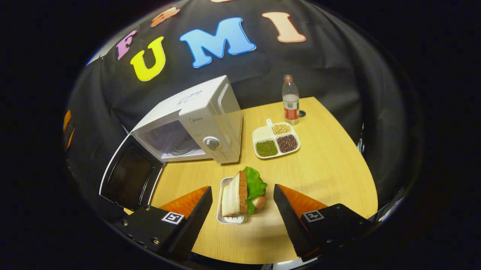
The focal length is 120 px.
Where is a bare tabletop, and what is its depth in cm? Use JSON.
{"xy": [330, 172], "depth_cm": 25.5}
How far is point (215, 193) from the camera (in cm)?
32.6
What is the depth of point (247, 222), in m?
0.23
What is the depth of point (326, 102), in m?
0.55
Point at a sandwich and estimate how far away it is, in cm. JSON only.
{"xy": [244, 191], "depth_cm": 20.7}
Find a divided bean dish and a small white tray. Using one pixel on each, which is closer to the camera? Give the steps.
Divided bean dish: at (276, 141), depth ~ 39.0 cm
Small white tray: at (229, 219), depth ~ 24.0 cm
Compare the depths: 24.0 < 39.0
Closer: small white tray
